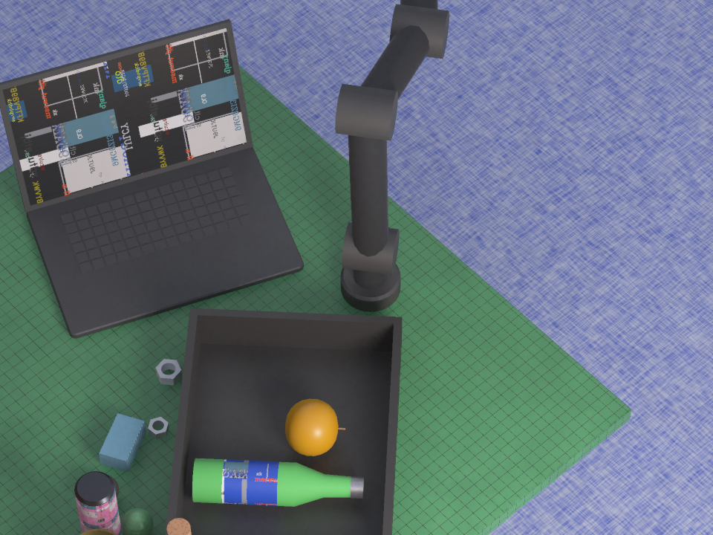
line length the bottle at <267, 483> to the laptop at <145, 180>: 0.6 m
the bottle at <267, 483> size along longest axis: 0.2 m
